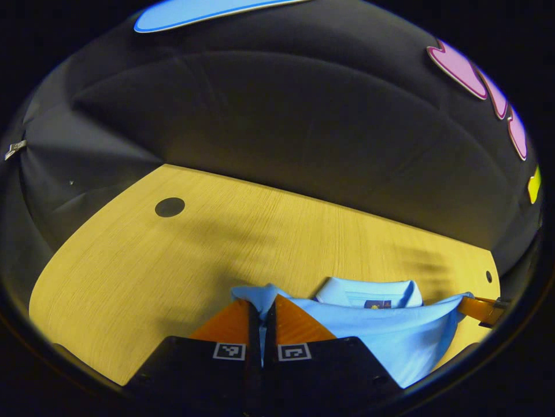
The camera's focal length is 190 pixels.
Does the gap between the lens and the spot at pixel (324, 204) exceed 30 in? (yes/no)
no
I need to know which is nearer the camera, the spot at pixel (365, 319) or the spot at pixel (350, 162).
spot at pixel (365, 319)
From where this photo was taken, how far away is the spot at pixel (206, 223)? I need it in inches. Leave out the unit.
10.4
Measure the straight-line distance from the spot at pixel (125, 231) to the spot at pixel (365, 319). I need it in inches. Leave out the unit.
14.2
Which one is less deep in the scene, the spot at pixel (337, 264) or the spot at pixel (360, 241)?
spot at pixel (337, 264)
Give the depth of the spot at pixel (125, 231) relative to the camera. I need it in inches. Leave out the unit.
8.5
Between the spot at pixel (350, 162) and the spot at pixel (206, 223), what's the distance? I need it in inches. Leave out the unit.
9.4
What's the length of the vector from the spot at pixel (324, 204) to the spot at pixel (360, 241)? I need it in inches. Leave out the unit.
4.2
